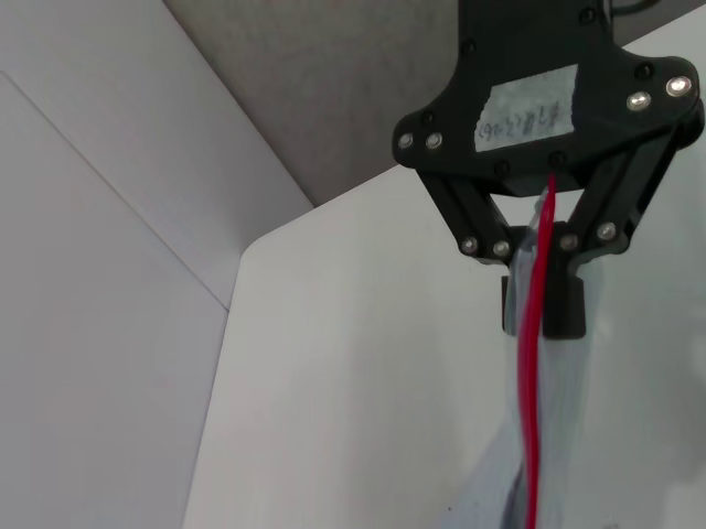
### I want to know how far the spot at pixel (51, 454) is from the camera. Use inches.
17.5 inches, roughly.

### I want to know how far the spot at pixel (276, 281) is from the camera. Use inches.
27.8 inches, roughly.

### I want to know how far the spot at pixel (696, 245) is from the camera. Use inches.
16.5 inches, roughly.

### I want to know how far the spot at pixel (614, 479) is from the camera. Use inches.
13.7 inches, roughly.

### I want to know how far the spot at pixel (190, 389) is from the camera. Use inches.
23.7 inches, roughly.

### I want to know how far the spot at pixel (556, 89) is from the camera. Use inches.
7.2 inches, roughly.

